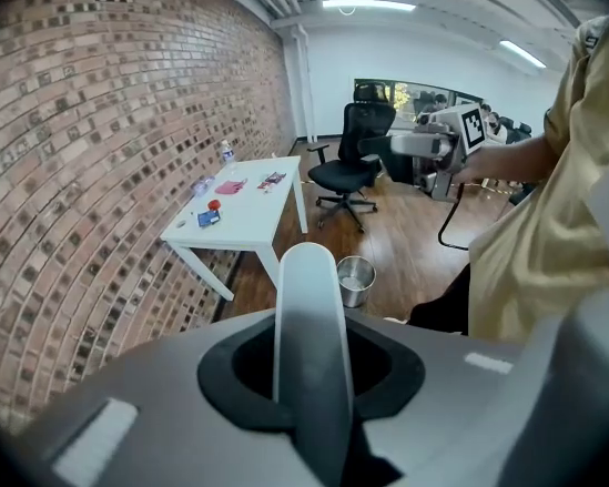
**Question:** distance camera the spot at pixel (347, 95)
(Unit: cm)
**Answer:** 272.1 centimetres.

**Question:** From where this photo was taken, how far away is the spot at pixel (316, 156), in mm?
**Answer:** 2859 millimetres.

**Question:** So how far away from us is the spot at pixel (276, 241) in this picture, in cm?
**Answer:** 161.2 centimetres.

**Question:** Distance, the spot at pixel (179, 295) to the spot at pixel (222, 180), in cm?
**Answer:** 74.5 centimetres.

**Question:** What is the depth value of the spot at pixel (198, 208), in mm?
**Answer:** 797 millimetres.

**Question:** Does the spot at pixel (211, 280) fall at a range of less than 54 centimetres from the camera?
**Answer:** Nope.

